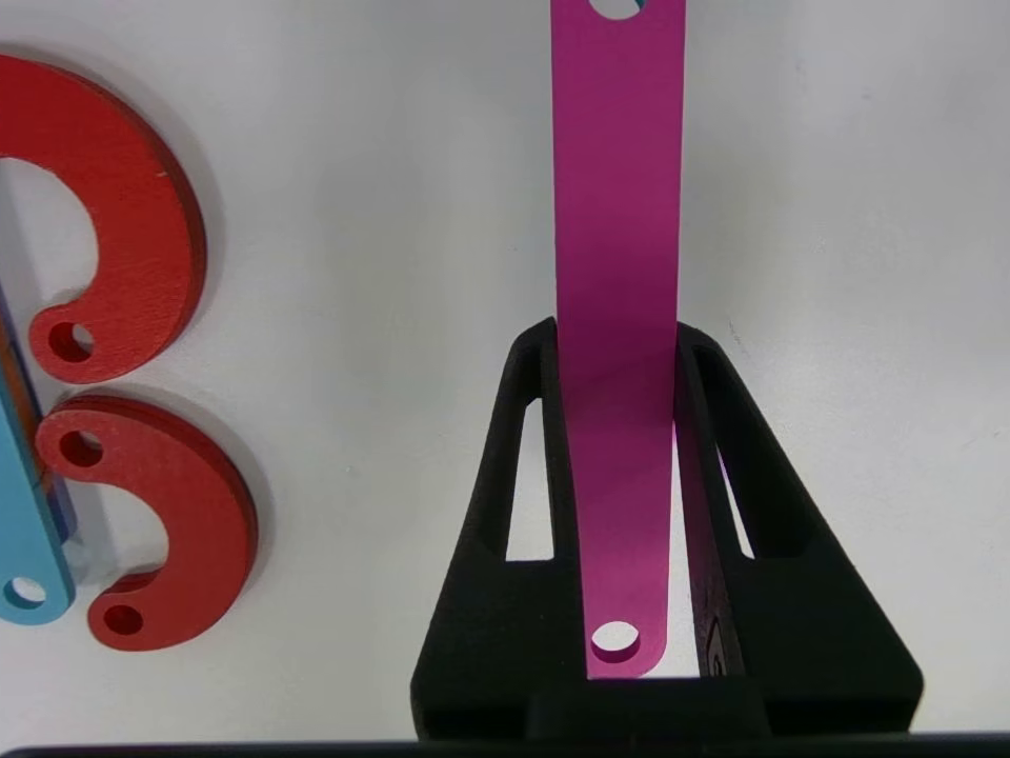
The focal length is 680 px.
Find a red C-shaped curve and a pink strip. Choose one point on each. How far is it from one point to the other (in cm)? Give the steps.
Red C-shaped curve: pixel (61, 124), depth ≈ 13.9 cm
Pink strip: pixel (618, 61), depth ≈ 9.8 cm
Difference across the image ≈ 11.2 cm
Depth difference = 13.9 - 9.8 = 4.1 cm
Distance = sqrt(difference across the image^2 + depth difference^2) = sqrt(11.2^2 + 4.1^2) = 11.9 cm
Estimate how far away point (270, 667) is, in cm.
19.6
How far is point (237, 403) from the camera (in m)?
0.170
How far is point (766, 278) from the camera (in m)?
0.168
